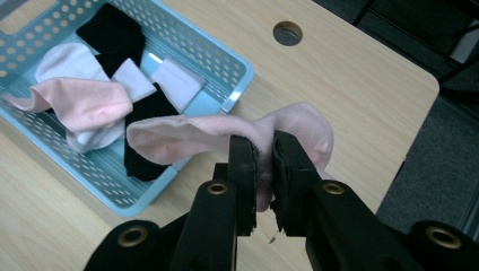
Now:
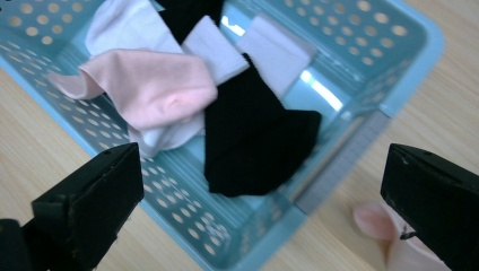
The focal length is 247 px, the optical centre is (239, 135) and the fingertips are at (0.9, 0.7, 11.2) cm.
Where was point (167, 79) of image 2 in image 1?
[96, 98]
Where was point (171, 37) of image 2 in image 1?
[102, 72]
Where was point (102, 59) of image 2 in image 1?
[48, 82]
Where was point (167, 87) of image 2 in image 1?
[96, 103]
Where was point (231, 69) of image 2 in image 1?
[143, 92]
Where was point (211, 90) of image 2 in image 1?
[128, 105]
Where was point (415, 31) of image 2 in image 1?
[241, 66]
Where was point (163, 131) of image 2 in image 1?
[93, 134]
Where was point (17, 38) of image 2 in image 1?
out of view
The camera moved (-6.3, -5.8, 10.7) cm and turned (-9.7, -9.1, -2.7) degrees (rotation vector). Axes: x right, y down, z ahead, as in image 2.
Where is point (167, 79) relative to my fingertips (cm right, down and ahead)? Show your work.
Same point in image 1: (96, 98)
Lens distortion: small
With the camera's turn undone = (96, 98) rotated by (9.7, 9.1, 2.7) degrees = (143, 52)
Shift in y = 52 - 79 = -27 px
Pixels from centre = 52 - 135 = -83 px
Depth = (focal length * move down - pixels from centre * move ahead) / shift = (247 * (-5.8) - (-83) * 10.7) / (-27) = (-1432.6 - (-888.1)) / (-27) = -544.5 / (-27) = 20.2 cm
Right of the camera = (x - centre x) * depth / focal length = (167 - 239) * 20.2 / 247 = -5.9 cm
Down from the camera = (y - centre y) * depth / focal length = (79 - 135) * 20.2 / 247 = -4.6 cm
Offset = (right, down, depth) - fingertips = (-5.9, -4.6, 20.2) - (0.9, 0.7, 11.2) = (-6.8, -5.3, 9.0) cm
Would the fingertips close on that exact spot? no
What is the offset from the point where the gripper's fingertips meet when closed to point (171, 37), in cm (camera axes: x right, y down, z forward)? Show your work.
Same point in image 1: (102, 72)
Lens distortion: small
With the camera's turn undone = (102, 72) rotated by (9.7, 9.1, 2.7) degrees = (147, 26)
Shift in x = 147 - 171 = -24 px
Pixels from centre = 147 - 239 = -92 px
Depth = (focal length * move right - pixels from centre * move ahead) / shift = (247 * (-6.3) - (-92) * 10.7) / (-24) = (-1556.1 - (-984.4)) / (-24) = -571.7 / (-24) = 23.8 cm
Right of the camera = (x - centre x) * depth / focal length = (171 - 239) * 23.8 / 247 = -6.6 cm
Down from the camera = (y - centre y) * depth / focal length = (37 - 135) * 23.8 / 247 = -9.4 cm
Offset = (right, down, depth) - fingertips = (-6.6, -9.4, 23.8) - (0.9, 0.7, 11.2) = (-7.5, -10.1, 12.6) cm
Would the fingertips close on that exact spot? no
